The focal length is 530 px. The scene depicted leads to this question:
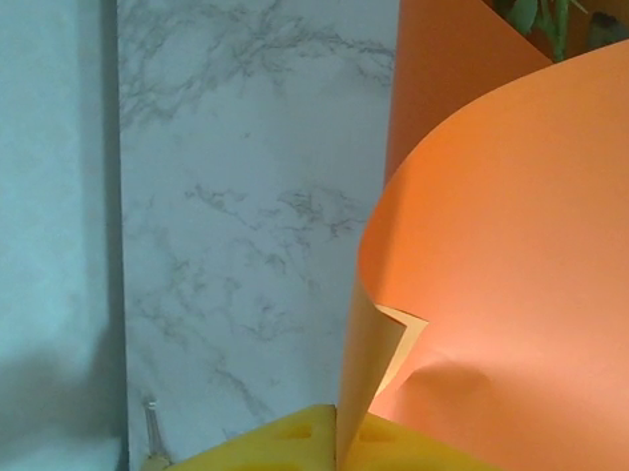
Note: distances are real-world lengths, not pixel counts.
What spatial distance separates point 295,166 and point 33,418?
0.48m

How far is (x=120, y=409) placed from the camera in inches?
28.13

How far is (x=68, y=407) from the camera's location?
664 millimetres

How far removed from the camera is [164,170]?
547 mm

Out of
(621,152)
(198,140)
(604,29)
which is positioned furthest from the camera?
(198,140)

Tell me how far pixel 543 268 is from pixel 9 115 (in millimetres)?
628

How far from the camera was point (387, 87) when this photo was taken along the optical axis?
0.34 m

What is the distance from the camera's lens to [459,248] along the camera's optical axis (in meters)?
0.16

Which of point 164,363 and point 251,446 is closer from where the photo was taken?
point 251,446

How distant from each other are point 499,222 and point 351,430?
0.11m

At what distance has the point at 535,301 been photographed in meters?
0.17

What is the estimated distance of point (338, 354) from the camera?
383 millimetres

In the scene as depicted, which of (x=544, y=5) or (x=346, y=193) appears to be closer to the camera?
(x=544, y=5)

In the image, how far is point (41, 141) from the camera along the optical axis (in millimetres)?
631

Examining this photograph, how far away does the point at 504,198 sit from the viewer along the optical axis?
157 millimetres

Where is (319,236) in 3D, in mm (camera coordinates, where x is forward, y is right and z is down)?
(391, 4, 0)

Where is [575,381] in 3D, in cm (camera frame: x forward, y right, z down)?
(17.4, 8.9, 5.0)

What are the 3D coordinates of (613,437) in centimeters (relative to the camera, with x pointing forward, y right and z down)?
(17.6, 10.3, 6.9)

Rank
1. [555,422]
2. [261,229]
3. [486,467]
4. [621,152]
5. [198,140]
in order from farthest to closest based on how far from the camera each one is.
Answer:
[198,140]
[261,229]
[555,422]
[621,152]
[486,467]

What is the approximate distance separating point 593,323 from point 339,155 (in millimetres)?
235

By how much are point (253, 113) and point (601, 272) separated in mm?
332

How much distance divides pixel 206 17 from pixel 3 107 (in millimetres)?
286

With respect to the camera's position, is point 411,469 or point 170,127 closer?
point 411,469
